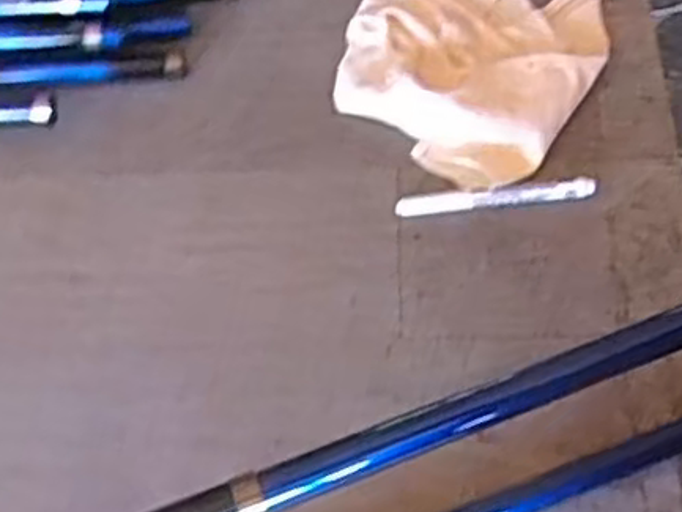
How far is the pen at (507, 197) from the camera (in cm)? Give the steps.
Edges: (395, 208), (596, 187)
True span across the view ~ 12.6 cm
Apparent span = sqrt((596 - 395)**2 + (208 - 187)**2) = 202 px
Focal length ~ 990 px
Depth = focal length * true span / apparent span = 990 * 12.6 / 202 = 61.8 cm
